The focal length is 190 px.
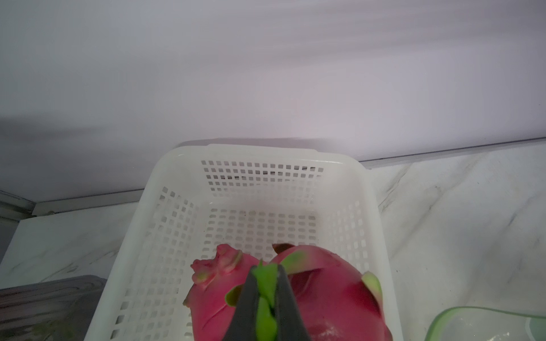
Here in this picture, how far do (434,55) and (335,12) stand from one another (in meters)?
0.129

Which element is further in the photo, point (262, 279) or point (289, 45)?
point (289, 45)

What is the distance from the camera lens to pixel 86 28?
147 mm

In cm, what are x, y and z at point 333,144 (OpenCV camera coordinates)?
(10.5, -3.6, 31.1)

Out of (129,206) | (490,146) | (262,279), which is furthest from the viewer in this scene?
(490,146)

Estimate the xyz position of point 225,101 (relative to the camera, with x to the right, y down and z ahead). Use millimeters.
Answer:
(-50, -72, 221)

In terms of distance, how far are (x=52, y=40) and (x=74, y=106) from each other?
70mm

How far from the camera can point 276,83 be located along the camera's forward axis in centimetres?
20.8

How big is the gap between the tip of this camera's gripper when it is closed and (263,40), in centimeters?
17.4

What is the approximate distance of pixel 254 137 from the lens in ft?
0.906

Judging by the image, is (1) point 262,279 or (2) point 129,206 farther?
(2) point 129,206

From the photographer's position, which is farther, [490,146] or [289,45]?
[490,146]

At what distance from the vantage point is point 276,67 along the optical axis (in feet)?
0.634

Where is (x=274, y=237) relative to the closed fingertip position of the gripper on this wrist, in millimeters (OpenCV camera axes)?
(8, 49, 198)

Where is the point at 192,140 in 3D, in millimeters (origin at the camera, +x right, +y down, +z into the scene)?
(-105, -36, 267)

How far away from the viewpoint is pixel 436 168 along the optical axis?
0.343 meters

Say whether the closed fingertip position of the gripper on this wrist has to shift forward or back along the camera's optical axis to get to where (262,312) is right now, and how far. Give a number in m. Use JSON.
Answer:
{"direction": "back", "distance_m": 0.027}

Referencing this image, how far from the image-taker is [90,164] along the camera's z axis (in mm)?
284

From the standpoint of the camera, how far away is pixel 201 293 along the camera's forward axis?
20.5 cm

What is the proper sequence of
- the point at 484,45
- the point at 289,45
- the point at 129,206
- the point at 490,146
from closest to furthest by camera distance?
the point at 289,45 < the point at 484,45 < the point at 129,206 < the point at 490,146

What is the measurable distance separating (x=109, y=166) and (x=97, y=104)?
0.405ft

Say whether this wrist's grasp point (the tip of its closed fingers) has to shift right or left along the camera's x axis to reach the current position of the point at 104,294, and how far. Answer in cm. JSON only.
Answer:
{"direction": "left", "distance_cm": 14.7}

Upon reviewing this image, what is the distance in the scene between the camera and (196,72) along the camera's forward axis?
0.188 metres

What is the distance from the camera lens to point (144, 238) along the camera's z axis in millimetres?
207

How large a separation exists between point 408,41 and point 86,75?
1.003 ft

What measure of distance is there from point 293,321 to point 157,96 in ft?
0.735

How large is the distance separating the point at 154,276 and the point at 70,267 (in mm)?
187
